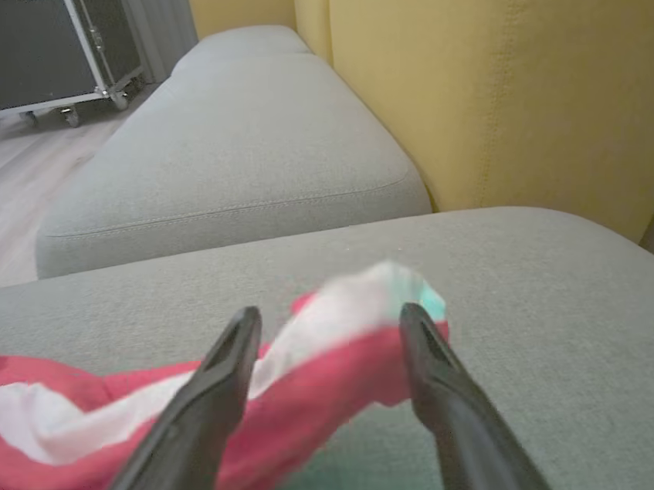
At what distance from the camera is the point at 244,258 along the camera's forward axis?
33.5 centimetres

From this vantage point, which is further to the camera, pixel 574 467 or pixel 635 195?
pixel 635 195

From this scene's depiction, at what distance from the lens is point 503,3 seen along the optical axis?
1.311 feet

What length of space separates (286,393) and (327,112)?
0.682 meters

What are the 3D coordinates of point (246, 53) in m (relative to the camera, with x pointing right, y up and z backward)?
(-0.290, 0.688, -1.453)

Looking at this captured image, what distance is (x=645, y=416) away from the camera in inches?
7.01

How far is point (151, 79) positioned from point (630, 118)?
134.25 inches

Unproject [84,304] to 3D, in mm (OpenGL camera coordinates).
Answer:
(-187, -46, -289)

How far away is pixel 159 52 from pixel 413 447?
3.568m

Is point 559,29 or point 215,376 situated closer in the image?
point 215,376

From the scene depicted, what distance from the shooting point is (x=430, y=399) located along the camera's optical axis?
79 mm

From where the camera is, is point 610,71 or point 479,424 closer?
point 479,424

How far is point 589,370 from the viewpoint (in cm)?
20.3

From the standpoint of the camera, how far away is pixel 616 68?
412 mm

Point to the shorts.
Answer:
(325, 342)

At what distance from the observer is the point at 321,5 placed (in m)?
1.377

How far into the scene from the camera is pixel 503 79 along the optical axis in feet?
1.403

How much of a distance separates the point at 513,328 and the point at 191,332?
0.676 ft
